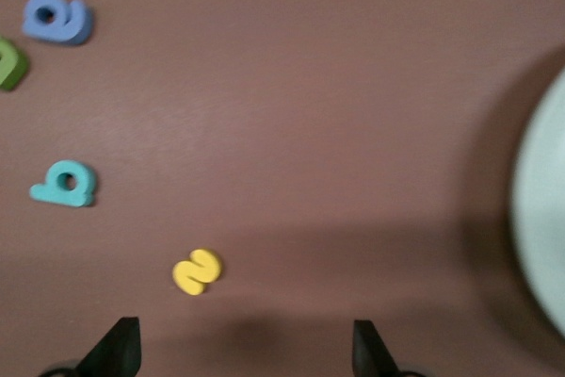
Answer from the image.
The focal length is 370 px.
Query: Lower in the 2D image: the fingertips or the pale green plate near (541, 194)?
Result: The fingertips
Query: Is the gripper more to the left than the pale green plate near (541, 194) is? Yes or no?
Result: Yes
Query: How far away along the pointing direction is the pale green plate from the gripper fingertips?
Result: 3.3 centimeters
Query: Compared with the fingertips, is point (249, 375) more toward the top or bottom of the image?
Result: Bottom
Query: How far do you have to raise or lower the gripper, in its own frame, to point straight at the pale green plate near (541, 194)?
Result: 5.7 centimeters up
